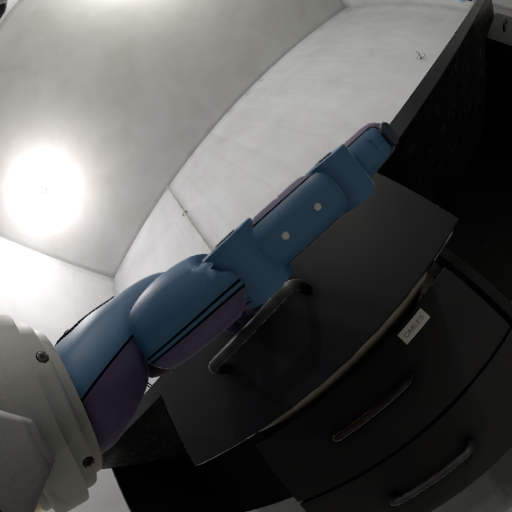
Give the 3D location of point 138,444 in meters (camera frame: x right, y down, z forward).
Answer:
(-0.322, 0.517, 0.434)

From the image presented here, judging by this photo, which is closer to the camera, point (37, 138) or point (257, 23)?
point (37, 138)

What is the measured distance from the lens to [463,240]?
563mm

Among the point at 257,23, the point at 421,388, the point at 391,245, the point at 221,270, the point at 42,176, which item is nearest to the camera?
the point at 221,270

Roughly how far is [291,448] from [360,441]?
103 mm

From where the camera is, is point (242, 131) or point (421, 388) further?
point (242, 131)

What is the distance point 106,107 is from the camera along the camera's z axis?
4.550 ft

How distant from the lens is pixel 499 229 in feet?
1.565

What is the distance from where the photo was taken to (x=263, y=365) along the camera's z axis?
0.204 m

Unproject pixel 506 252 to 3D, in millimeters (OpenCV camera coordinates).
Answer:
(822, -11, 447)

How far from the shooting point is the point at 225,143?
1764mm

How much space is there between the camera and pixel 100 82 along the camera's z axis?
122.2cm

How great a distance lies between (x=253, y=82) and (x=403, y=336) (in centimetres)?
250.9

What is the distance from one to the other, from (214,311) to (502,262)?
35.35 inches

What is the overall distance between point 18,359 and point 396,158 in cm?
40.2

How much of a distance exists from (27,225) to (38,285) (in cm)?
61.6

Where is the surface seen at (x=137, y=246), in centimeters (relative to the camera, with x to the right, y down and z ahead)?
(-120.5, -9.7, 216.5)

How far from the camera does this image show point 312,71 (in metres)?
1.445

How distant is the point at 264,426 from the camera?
7.05 inches

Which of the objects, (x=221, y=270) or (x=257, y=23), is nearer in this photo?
(x=221, y=270)

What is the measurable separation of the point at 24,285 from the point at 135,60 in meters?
2.103

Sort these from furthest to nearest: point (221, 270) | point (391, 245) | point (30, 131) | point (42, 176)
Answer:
point (42, 176)
point (30, 131)
point (391, 245)
point (221, 270)

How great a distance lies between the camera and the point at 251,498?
59.1cm
